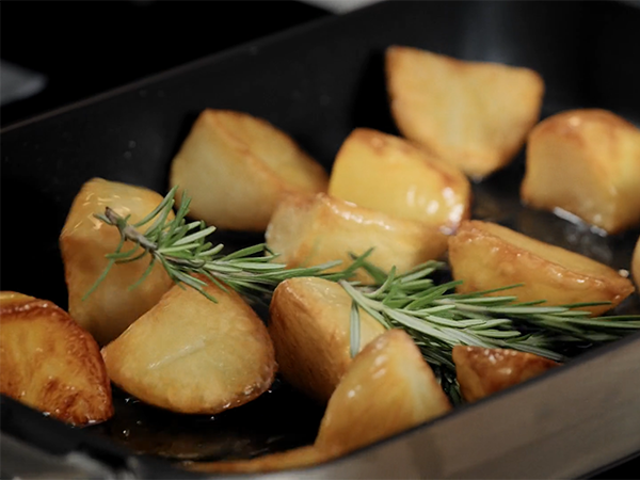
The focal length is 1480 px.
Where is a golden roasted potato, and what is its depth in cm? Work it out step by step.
Position in the image: (349, 234)
Opposite edges: (270, 225), (445, 246)
Apparent size = √((445 − 270)² + (246 − 225)²) = 176 px
Physical size ≈ 5.8 cm
Distance = focal length × physical size ÷ apparent size = 1480 × 5.8 ÷ 176 = 48.8 cm
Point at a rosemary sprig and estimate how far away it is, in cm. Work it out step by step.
Position in the image: (204, 255)
Opposite edges: (97, 217), (349, 276)
Apparent size = √((349 − 97)² + (276 − 217)²) = 259 px
Physical size ≈ 7.9 cm
Distance = focal length × physical size ÷ apparent size = 1480 × 7.9 ÷ 259 = 45.1 cm
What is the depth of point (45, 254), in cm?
50.7
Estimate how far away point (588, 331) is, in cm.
44.9
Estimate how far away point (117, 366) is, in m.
0.438
